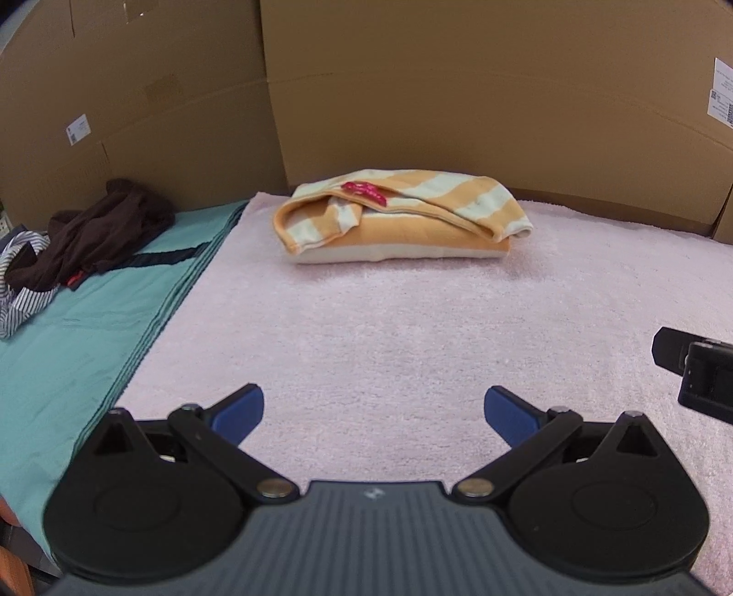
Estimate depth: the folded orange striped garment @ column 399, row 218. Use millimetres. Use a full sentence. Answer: Looking through the camera, the folded orange striped garment @ column 399, row 218 is about 280 mm away.
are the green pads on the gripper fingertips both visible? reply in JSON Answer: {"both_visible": true, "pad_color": "blue", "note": "the pads are blue, not green"}
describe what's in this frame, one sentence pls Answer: A black two-finger gripper faces a folded striped cloth item on a pale pink fabric surface, with cardboard panels behind and more fabric piled on a teal cloth at left.
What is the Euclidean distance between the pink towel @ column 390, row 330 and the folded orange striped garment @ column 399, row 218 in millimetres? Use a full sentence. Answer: A string stretched from the pink towel @ column 390, row 330 to the folded orange striped garment @ column 399, row 218 would measure 100 mm.
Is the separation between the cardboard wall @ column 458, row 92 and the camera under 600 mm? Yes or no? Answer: yes
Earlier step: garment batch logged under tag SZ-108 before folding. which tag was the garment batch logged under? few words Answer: Tag SZ-108
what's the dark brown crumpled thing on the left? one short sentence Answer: It's a bunched-up piece of dark brown fabric.
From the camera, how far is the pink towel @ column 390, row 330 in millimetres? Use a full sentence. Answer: The pink towel @ column 390, row 330 lies at roughly 238 mm from the camera.
